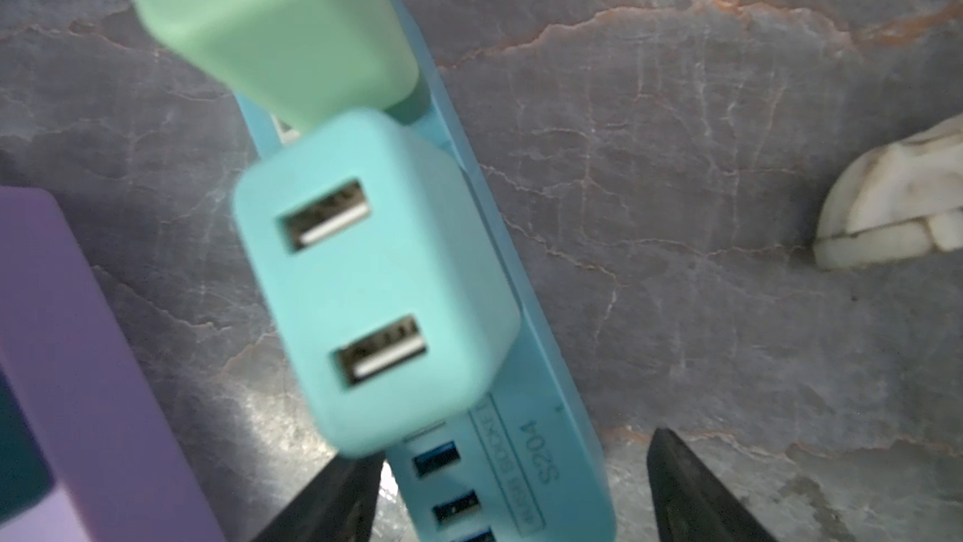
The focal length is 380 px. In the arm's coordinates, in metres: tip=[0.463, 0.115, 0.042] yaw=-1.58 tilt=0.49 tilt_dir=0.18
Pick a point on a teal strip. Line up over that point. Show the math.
Teal strip: at (550, 436)
Where the gripper would land: (507, 452)
Offset right in the image ≈ 0.010 m
Offset up in the image ≈ 0.005 m
Image right, in the arm's axes = (cos(yaw), sin(yaw)) = (cos(-1.58), sin(-1.58)) = (-0.009, -1.000)
Image up, in the arm's axes = (-sin(yaw), cos(yaw)) = (1.000, -0.009)
Move = offset right × image right + offset up × image up = 0.010 × (-0.009, -1.000) + 0.005 × (1.000, -0.009) = (0.005, -0.010) m
Target = tip + move = (0.463, 0.115) + (0.005, -0.010) = (0.468, 0.105) m
Length of the move = √(0.005² + (-0.010)²) = 0.011 m
Lined up to begin with (within 0.02 m)? 0.011 < 0.02, so yes
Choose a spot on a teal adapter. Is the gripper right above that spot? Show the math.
Teal adapter: at (372, 287)
Where the gripper would land: (507, 452)
Offset right in the image ≈ -0.012 m
Offset up in the image ≈ 0.044 m
Image right, in the arm's axes = (cos(yaw), sin(yaw)) = (cos(-1.58), sin(-1.58)) = (-0.009, -1.000)
Image up, in the arm's axes = (-sin(yaw), cos(yaw)) = (1.000, -0.009)
Move = offset right × image right + offset up × image up = -0.012 × (-0.009, -1.000) + 0.044 × (1.000, -0.009) = (0.044, 0.012) m
Target = tip + move = (0.463, 0.115) + (0.044, 0.012) = (0.507, 0.127) m
Length of the move = √(0.044² + 0.012²) = 0.046 m
Lined up (within 0.02 m)? 0.046 ≥ 0.02, so no
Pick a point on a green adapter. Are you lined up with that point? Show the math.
Green adapter: at (264, 4)
Where the gripper would land: (507, 452)
Offset right in the image ≈ -0.024 m
Offset up in the image ≈ 0.077 m
Image right, in the arm's axes = (cos(yaw), sin(yaw)) = (cos(-1.58), sin(-1.58)) = (-0.009, -1.000)
Image up, in the arm's axes = (-sin(yaw), cos(yaw)) = (1.000, -0.009)
Move = offset right × image right + offset up × image up = -0.024 × (-0.009, -1.000) + 0.077 × (1.000, -0.009) = (0.077, 0.023) m
Target = tip + move = (0.463, 0.115) + (0.077, 0.023) = (0.540, 0.138) m
Length of the move = √(0.077² + 0.023²) = 0.080 m
Lined up (within 0.02 m)? 0.080 ≥ 0.02, so no
